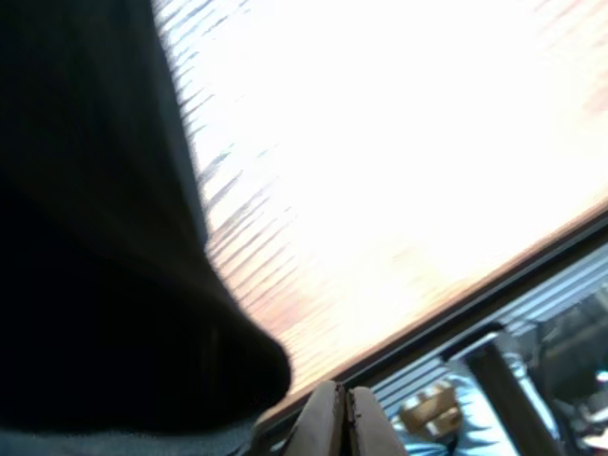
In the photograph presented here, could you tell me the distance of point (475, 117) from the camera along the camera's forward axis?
0.176 m

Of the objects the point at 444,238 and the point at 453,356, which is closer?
the point at 444,238

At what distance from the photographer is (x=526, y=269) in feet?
0.926

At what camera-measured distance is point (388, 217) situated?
20.6cm

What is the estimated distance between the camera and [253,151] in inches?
6.16

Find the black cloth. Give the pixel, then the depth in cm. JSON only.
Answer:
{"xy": [21, 191], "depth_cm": 13.2}

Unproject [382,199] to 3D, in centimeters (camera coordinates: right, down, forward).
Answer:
(3.3, -1.1, 19.5)

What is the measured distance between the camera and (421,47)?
146 millimetres

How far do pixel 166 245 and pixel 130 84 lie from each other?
5.2 centimetres

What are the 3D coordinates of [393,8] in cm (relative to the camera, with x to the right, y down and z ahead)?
(2.5, -6.2, 13.3)

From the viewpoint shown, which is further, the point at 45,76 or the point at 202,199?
the point at 202,199

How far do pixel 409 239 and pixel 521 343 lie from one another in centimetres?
14.7

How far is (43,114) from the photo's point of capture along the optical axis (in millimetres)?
122

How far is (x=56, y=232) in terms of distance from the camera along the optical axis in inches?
5.47

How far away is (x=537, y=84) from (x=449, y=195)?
5.7 centimetres

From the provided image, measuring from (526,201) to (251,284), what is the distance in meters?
0.140

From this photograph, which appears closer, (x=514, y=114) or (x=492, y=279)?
(x=514, y=114)

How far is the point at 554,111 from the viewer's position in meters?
0.186
